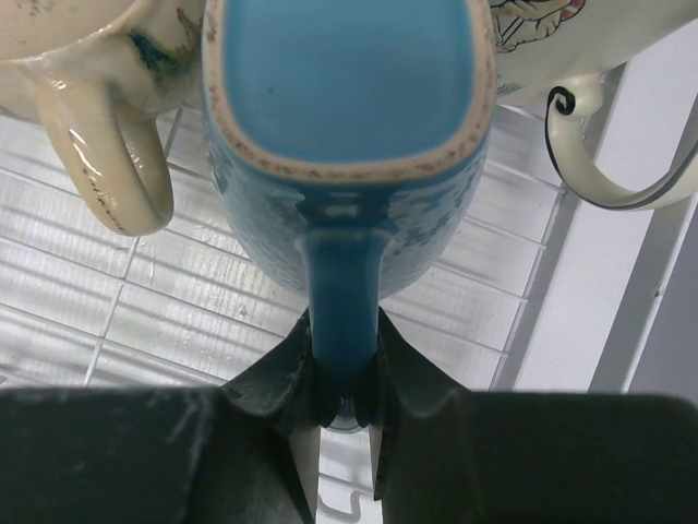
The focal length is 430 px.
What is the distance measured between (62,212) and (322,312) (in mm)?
184

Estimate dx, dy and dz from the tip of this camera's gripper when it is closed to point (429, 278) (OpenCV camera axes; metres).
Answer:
(0.044, -0.010, 0.081)

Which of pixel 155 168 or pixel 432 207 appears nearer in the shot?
pixel 432 207

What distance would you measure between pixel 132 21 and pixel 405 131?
0.081m

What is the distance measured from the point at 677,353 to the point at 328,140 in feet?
0.887

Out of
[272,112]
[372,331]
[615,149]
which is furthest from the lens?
[615,149]

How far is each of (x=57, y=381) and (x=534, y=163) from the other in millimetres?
279

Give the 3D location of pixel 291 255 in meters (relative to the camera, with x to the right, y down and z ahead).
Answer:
(-0.014, -0.002, 0.102)

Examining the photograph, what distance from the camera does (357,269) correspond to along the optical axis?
0.302 feet

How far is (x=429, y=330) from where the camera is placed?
233 millimetres

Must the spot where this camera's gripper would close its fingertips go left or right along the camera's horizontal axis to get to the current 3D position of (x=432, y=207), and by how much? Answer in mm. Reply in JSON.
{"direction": "right", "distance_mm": 18}

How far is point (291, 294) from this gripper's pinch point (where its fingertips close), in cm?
8.0

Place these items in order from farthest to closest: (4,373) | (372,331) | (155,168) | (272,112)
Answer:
(4,373) > (155,168) > (372,331) > (272,112)

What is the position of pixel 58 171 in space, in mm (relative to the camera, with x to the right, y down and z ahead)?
(-146, -47, 210)

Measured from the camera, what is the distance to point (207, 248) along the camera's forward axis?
0.219 metres

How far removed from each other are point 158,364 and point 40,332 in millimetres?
61

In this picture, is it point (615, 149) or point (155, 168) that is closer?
point (155, 168)

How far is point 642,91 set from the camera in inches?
9.27

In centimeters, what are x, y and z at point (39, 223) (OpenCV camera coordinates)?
(-15.6, -2.1, 21.1)

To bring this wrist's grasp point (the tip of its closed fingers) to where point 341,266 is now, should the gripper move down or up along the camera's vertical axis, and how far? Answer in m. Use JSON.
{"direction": "up", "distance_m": 0.017}

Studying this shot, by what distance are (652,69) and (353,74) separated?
9.64 inches

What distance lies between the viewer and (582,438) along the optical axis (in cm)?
3.2

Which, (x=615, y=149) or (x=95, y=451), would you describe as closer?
(x=95, y=451)

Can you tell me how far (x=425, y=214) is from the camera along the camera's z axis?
89 mm

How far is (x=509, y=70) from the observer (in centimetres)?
15.3

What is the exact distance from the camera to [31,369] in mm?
214

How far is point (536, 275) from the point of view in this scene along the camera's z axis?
9.32 inches
